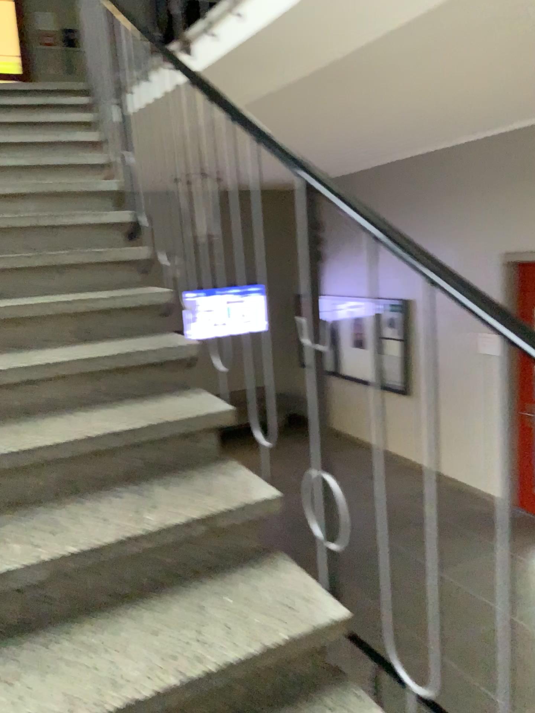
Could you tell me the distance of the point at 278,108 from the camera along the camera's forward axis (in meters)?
3.69

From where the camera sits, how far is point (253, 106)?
3.63m

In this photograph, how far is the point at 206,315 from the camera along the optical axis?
1.79 metres

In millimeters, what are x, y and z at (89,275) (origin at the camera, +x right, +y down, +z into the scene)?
(-710, -292, 2383)

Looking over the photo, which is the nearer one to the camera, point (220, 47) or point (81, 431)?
point (81, 431)

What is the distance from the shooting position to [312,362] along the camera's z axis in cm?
129

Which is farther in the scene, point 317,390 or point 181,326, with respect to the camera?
point 181,326

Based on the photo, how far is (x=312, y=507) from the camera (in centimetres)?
136

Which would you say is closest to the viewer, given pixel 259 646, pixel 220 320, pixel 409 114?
pixel 259 646

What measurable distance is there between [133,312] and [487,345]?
5.14 ft

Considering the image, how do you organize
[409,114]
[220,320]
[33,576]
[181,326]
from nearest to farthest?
[33,576] → [220,320] → [181,326] → [409,114]

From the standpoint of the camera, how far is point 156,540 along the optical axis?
4.53 ft

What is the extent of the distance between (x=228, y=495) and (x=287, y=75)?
2.42m

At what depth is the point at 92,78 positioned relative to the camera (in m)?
2.91

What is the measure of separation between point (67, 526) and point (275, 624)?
1.71 ft

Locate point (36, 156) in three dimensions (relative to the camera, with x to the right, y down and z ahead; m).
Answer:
(-1.22, -1.02, 3.16)

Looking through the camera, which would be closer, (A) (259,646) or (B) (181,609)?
(A) (259,646)

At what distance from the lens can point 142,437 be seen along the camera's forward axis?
5.38 feet

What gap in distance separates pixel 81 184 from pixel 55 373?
1424 millimetres

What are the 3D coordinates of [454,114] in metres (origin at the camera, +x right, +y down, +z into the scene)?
(1.31, -1.63, 4.14)

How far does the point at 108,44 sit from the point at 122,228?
3.04ft

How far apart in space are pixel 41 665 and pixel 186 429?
0.70 metres

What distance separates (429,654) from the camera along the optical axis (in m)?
1.13
